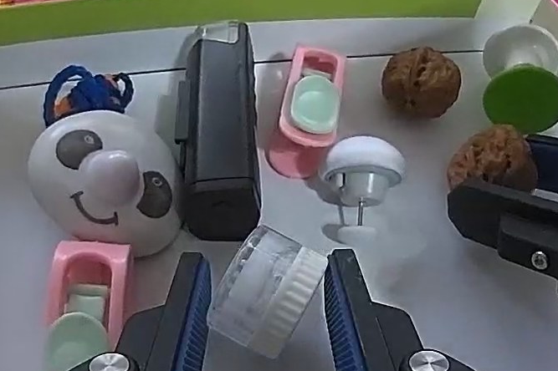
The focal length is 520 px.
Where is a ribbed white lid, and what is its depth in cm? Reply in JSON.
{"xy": [267, 292], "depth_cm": 10.1}
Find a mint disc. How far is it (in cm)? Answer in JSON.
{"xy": [309, 107], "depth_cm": 15.0}
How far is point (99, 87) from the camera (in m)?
0.147
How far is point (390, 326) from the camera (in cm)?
8.9
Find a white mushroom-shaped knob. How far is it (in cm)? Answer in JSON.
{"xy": [363, 178], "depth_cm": 14.0}
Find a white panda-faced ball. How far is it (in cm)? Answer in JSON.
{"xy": [104, 182], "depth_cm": 12.2}
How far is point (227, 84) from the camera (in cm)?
14.4
